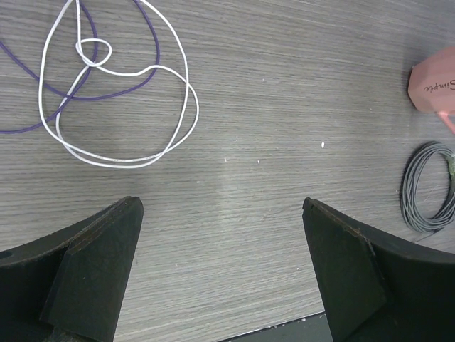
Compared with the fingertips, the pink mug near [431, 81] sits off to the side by 23.2 centimeters to the right.
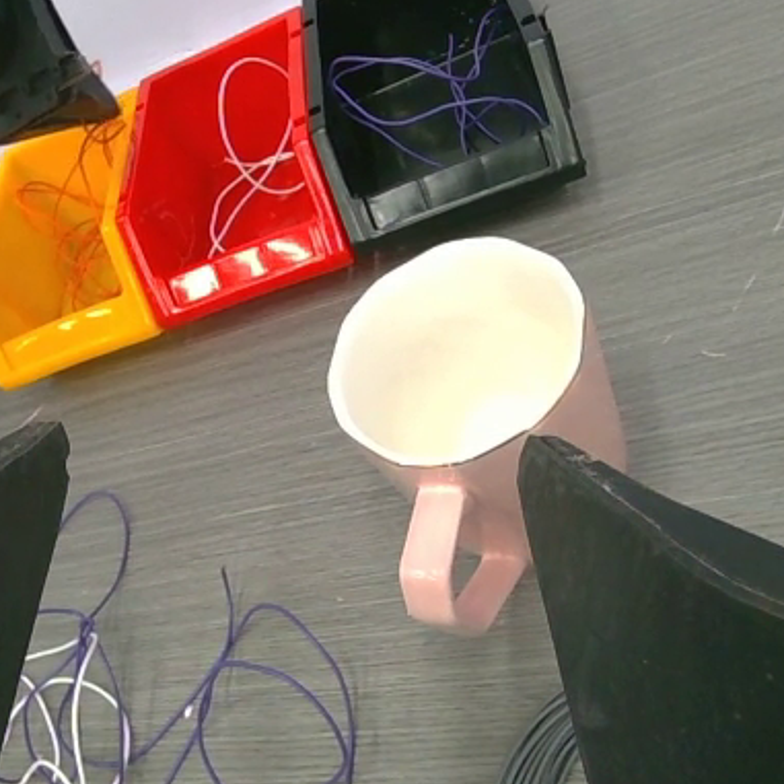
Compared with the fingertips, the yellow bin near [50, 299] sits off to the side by 17.3 centimeters to the left.
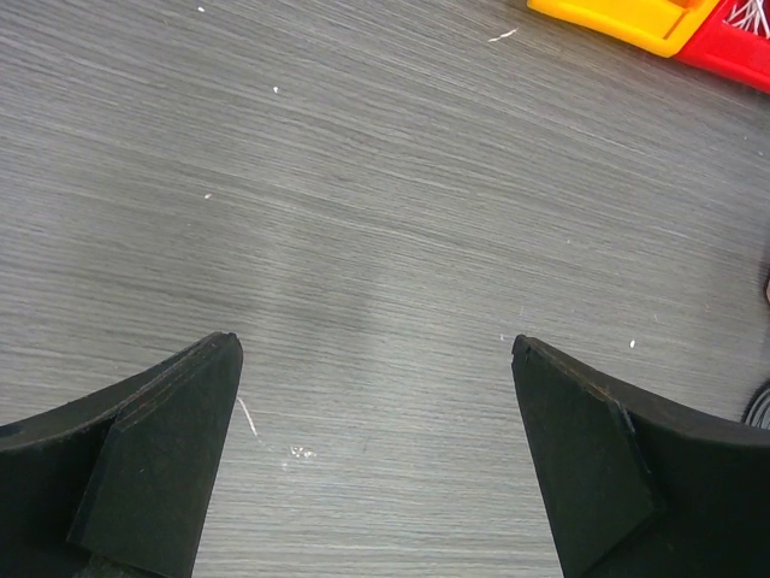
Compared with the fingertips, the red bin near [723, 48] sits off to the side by 23.9 centimeters to the right.
